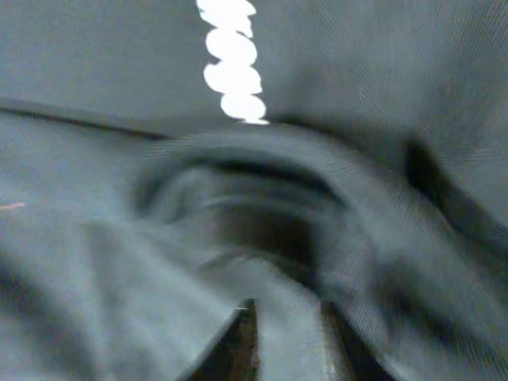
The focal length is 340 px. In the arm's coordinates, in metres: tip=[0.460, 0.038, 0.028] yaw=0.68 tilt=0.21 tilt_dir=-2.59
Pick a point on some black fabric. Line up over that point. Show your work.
Black fabric: pixel (424, 200)
Spot straight below the gripper: (318, 240)
Error right in the image ≈ 0.036 m
Error up in the image ≈ 0.021 m
Image right, in the arm's axes = (cos(yaw), sin(yaw)) = (cos(0.68), sin(0.68)) = (0.778, 0.629)
Image up, in the arm's axes = (-sin(yaw), cos(yaw)) = (-0.629, 0.778)
Move = error right × image right + error up × image up = 0.036 × (0.778, 0.629) + 0.021 × (-0.629, 0.778) = (0.015, 0.039) m
Target = tip + move = (0.460, 0.038) + (0.015, 0.039) = (0.475, 0.077) m
Length of the move = √(0.015² + 0.039²) = 0.042 m
Lined up before moving (within 0.02 m)? 0.042 ≥ 0.02, so no
